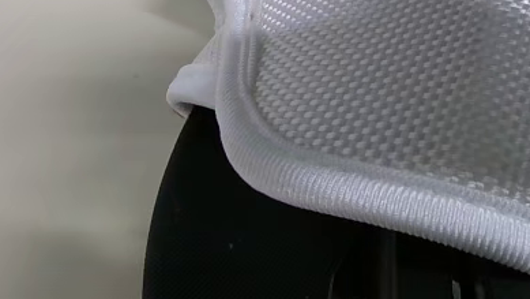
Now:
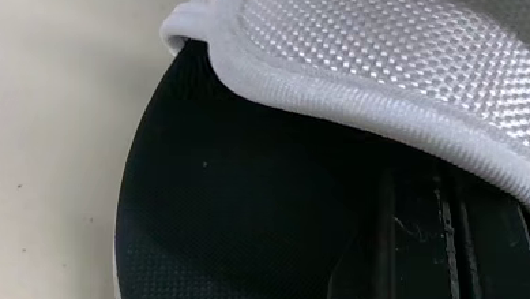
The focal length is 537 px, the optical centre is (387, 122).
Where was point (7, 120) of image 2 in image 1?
[5, 229]
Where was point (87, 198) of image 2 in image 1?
out of view
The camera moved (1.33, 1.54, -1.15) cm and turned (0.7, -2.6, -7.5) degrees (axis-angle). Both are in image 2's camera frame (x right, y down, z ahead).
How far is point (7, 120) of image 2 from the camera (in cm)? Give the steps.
In image 1: (5, 229)
Lens distortion: too large to triangulate
Depth ≈ 13.8 cm
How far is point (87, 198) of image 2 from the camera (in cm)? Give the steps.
In image 1: out of view, so can't triangulate
Depth ≈ 12.2 cm
